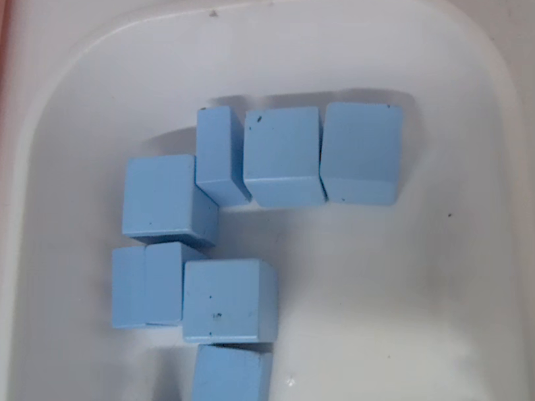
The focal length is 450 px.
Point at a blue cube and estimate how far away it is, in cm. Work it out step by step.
Position in the image: (284, 132)
Opposite edges: (243, 161), (320, 155)
Span in pixels = sqrt((320 - 243)^2 + (161 - 155)^2) = 77 px
True span ≈ 3.0 cm
Distance = focal length * true span / span in pixels = 450 * 3.0 / 77 = 17.5 cm
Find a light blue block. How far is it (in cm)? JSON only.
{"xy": [231, 373], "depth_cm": 17.9}
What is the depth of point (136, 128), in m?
0.185
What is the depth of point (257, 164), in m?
0.174
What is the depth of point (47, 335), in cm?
15.4
